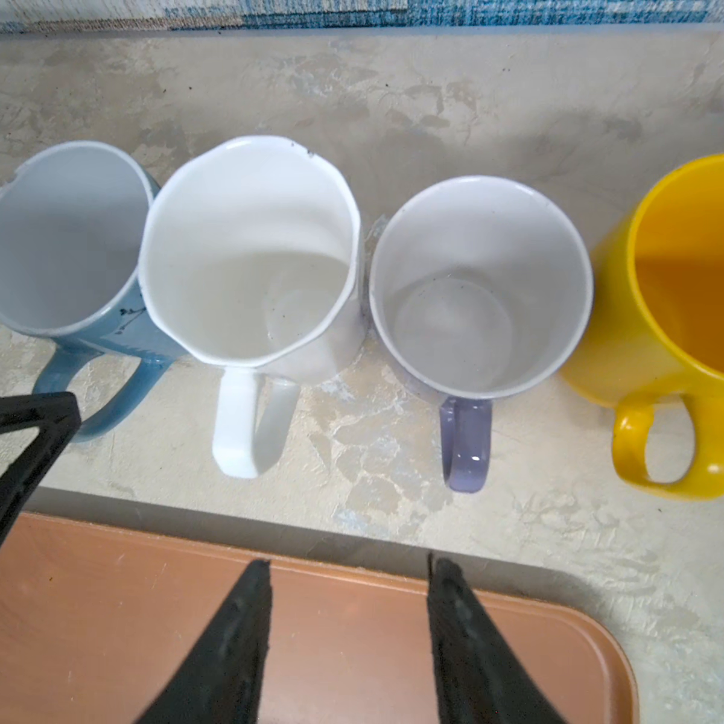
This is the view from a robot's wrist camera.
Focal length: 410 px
The lavender-handled white mug at (479, 282) sideways from the fingers: how far?
1: right 80mm
2: left 80mm
Answer:
1: right 80mm
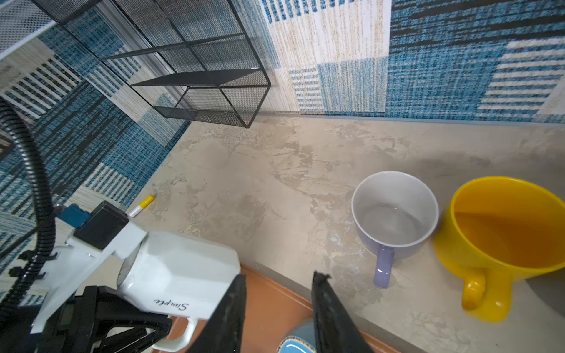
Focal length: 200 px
The white mug at (183, 268) sideways from the fingers: how far?
1: right 96mm
2: left 96mm
Answer:
2: left 96mm
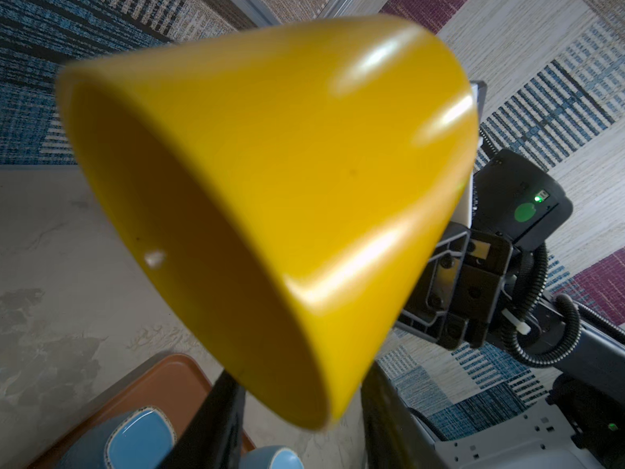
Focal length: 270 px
The mug at (275, 188) sideways from the fingers: how far? [millimetres] Roughly is fine.
Answer:
Left 5mm
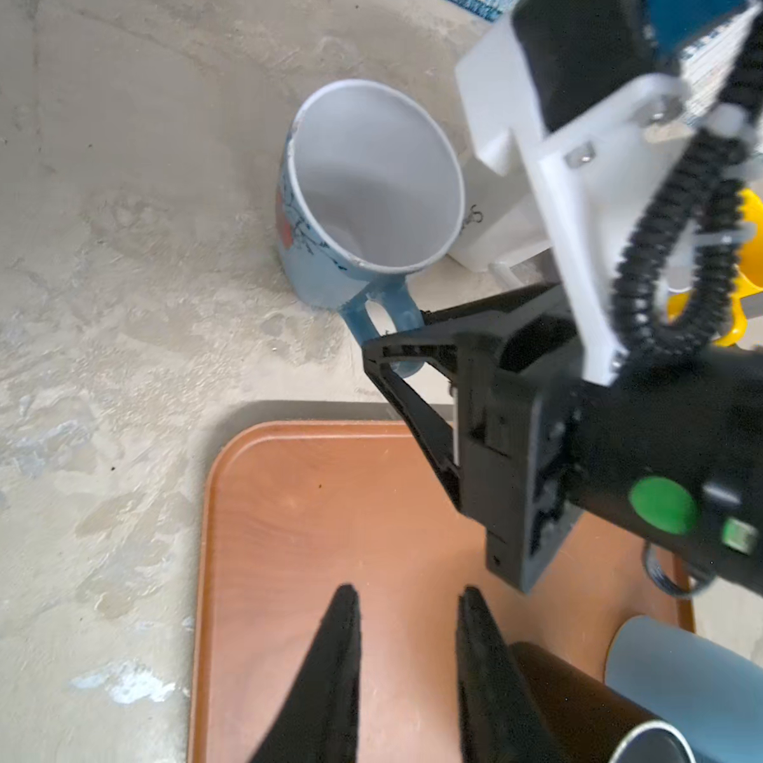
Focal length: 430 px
The brown plastic tray at (286, 515) sideways from the fingers: how far?
1: left 74mm
2: right 74mm
Answer:
1: left 74mm
